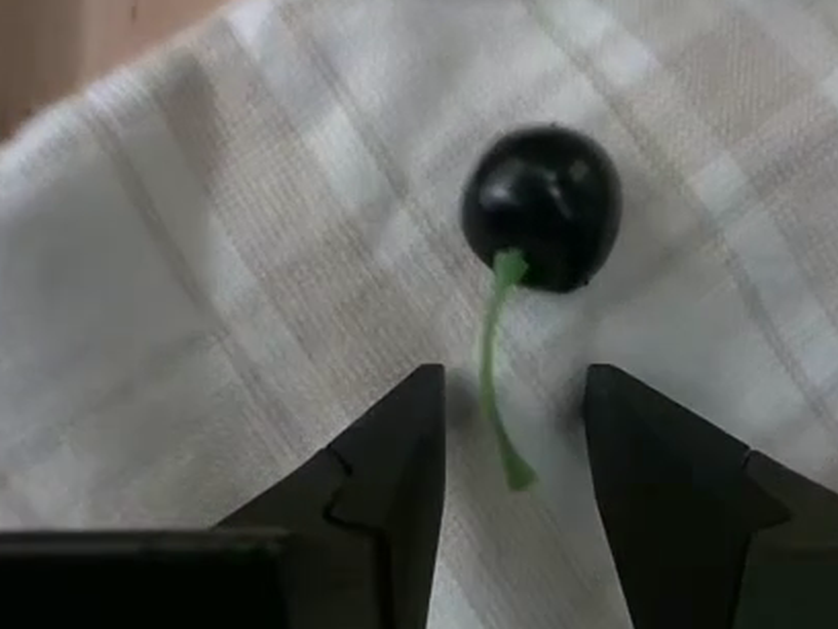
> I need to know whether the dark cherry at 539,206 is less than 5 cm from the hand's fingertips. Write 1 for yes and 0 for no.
1
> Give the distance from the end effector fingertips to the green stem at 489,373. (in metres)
0.009 m
